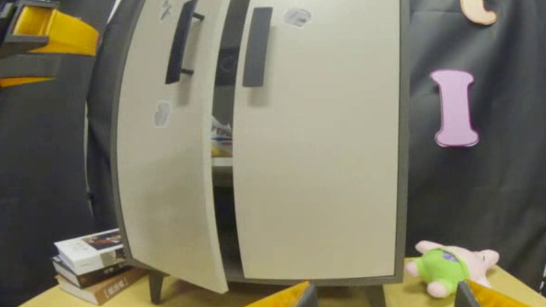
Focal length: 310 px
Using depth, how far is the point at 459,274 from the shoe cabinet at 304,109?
42.0 cm.

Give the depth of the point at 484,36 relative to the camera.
69.0 cm.

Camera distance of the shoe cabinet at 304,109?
38.0 cm.

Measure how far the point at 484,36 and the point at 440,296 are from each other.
85.8 cm.

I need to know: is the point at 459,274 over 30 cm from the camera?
Yep.

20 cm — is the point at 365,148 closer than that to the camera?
Nope.

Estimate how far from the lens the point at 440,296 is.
41.9 cm.

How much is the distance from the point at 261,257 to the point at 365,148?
22.6 cm.

